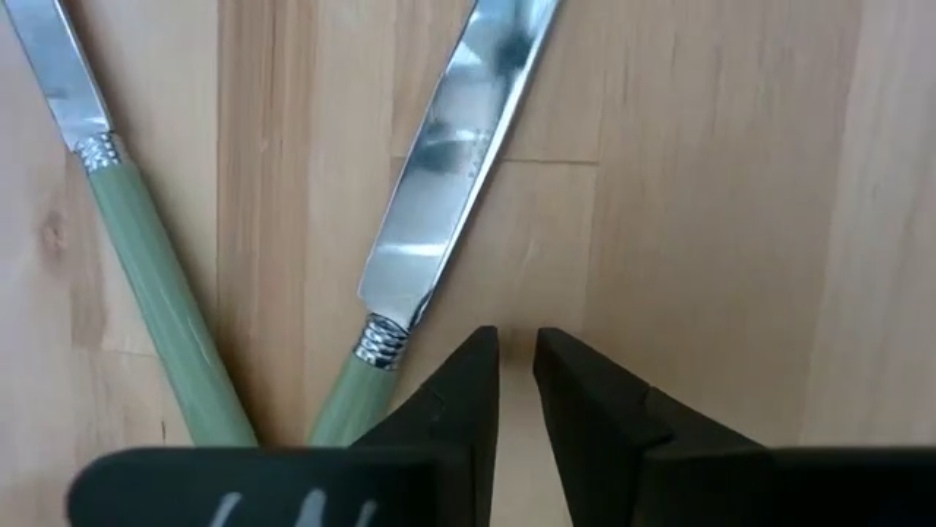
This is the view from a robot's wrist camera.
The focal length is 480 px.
Before approaching the ferrule at <383, 340>, the arm must first move 1.1 inches to the left and 0.4 inches up.
